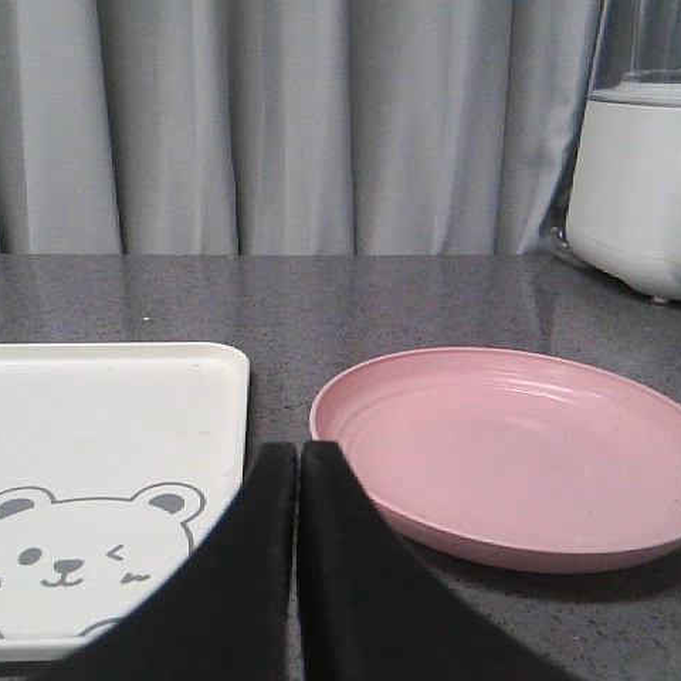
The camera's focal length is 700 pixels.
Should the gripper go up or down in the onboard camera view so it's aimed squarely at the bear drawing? down
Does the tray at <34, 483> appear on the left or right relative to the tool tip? left
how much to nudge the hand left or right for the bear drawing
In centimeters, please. left by 10.1
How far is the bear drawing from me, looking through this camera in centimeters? 29.0
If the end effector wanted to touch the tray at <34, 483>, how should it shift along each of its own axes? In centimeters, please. left by 12.8, then down by 12.8, then forward by 19.4
